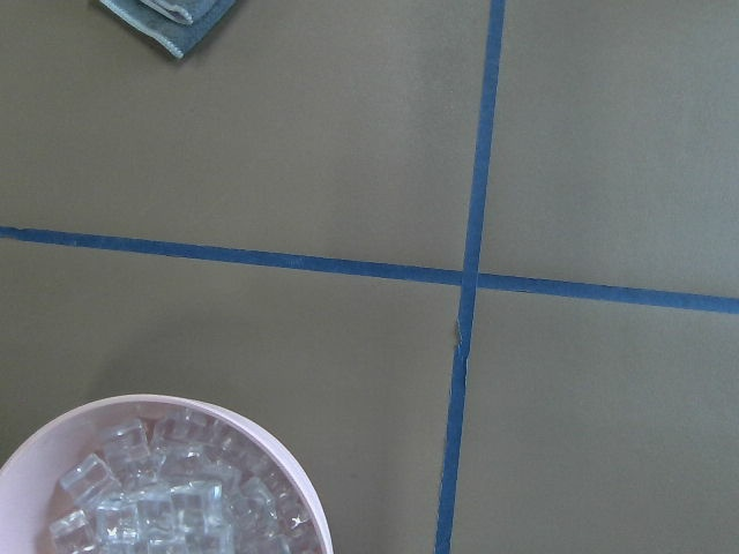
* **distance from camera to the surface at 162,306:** 38.4 cm
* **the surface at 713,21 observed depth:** 36.0 cm
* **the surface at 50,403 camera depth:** 38.7 cm
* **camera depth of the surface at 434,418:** 35.6 cm
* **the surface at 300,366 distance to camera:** 36.9 cm
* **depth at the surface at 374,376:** 36.3 cm
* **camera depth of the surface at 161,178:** 39.4 cm
